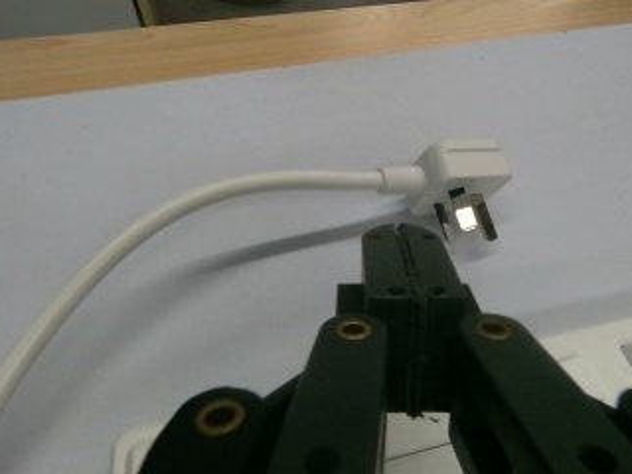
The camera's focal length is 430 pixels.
Operator: How far apart are the surface at 137,311 and the surface at 330,202 in real space, point to point? I need it in inches.
Robot: 3.5
Operator: How far apart are the surface at 8,411 and the surface at 455,253 in real space, point to point? I need it in inches.
Robot: 6.5
Operator: How far apart are the surface at 141,226 and the surface at 609,303 in real space, point to point? I need it in inches.
Robot: 7.0
Operator: So how far away from us is the surface at 137,311 in this picture? I need it in inches.
Robot: 6.4
Operator: From where this photo was taken, how far away is the surface at 8,411? I need it in inches.
Robot: 5.6
Operator: Along the viewing direction, how far away is the surface at 32,230? I need it in inches.
Robot: 7.2
Operator: Would the surface at 330,202 be farther from the viewpoint than the surface at 141,226? True or false?
Robot: True.
Operator: distance from camera to the surface at 455,253? I need it in inches.
Robot: 7.0
